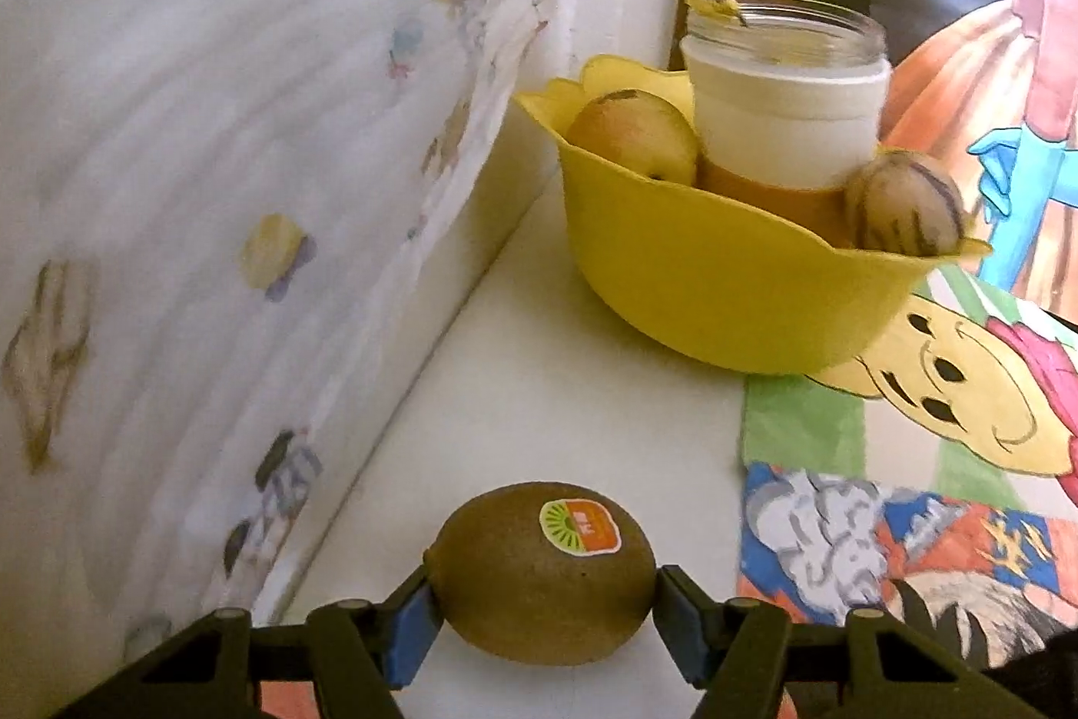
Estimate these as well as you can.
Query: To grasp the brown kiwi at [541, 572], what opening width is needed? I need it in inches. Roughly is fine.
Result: That'd be about 2in.
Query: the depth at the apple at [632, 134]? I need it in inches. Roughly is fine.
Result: I'd say 8in.
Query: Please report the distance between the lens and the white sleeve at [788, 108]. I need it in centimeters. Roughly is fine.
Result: Roughly 16cm from the viewpoint.
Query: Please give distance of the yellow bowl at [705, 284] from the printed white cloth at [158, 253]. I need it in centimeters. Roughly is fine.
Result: Close to 17cm.
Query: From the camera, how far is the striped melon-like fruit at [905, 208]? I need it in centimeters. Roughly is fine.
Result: Its depth is about 15cm.
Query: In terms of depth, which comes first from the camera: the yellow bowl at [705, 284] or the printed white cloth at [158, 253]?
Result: It's the printed white cloth.
